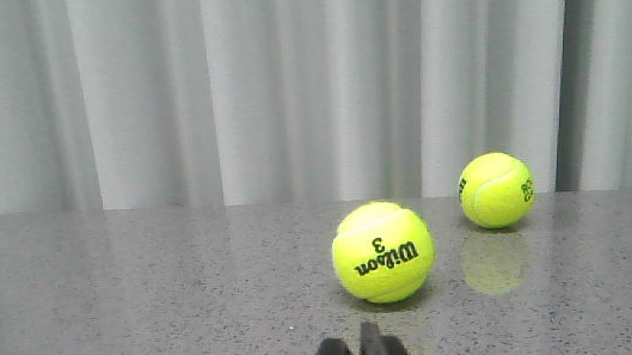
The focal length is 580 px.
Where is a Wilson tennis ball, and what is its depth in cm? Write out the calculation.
Position in the image: (382, 252)
Endpoints: (332, 253), (434, 253)
Size in pixels = 434 - 332 = 102 px
Real size ≈ 6.7 cm
Depth = focal length · real size / size in pixels = 580 · 6.7 / 102 = 38.1 cm
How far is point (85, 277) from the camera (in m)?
0.48
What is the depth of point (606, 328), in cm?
34.9
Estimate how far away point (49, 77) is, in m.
0.66
